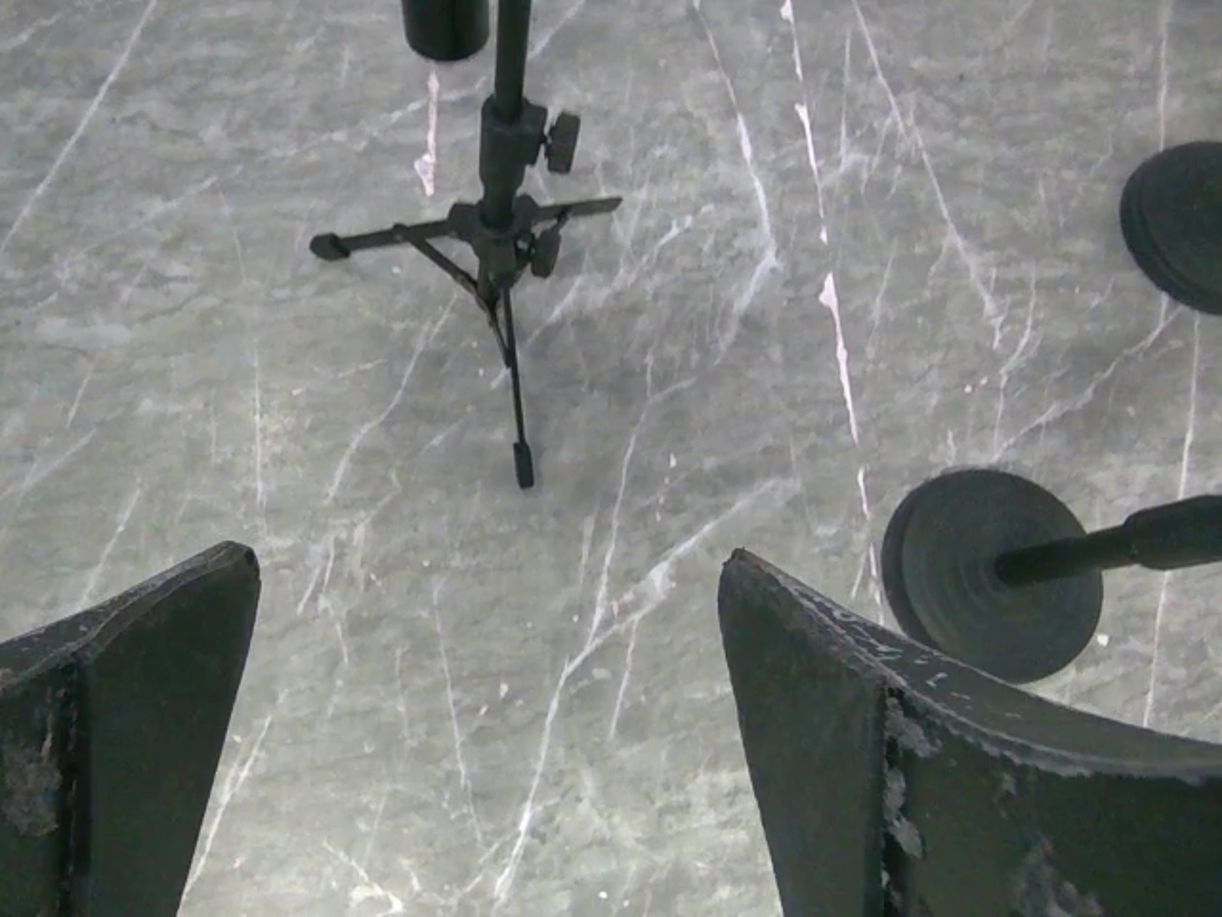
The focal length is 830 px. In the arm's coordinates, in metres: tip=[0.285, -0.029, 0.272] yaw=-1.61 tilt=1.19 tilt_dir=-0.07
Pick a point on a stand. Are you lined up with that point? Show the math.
Stand: pixel (489, 224)
Where the gripper would land if lowered straight down: (467, 662)
Gap right in the picture ≈ 0.003 m
Gap up in the picture ≈ 0.179 m
Picture right, in the arm's axes = (cos(yaw), sin(yaw)) = (cos(-1.61), sin(-1.61)) = (-0.039, -0.999)
Picture up, in the arm's axes = (-sin(yaw), cos(yaw)) = (0.999, -0.039)
Move = gap right × picture right + gap up × picture up = 0.003 × (-0.039, -0.999) + 0.179 × (0.999, -0.039) = (0.179, -0.010) m
Target = tip + move = (0.285, -0.029) + (0.179, -0.010) = (0.464, -0.039) m
Length of the move = √(0.179² + (-0.010)²) = 0.179 m
Lined up (within 0.02 m)? 0.179 ≥ 0.02, so no
